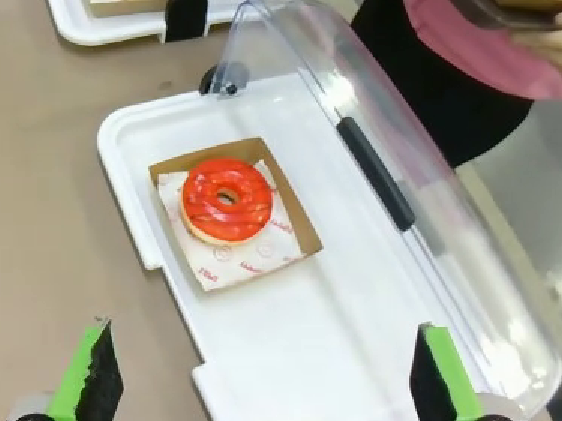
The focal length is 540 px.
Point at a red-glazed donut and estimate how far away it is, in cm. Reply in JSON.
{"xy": [228, 198], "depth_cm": 53.0}
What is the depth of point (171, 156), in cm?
56.1
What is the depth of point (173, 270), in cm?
48.5
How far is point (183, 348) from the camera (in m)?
0.474
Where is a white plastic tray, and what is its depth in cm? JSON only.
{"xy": [304, 348], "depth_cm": 49.2}
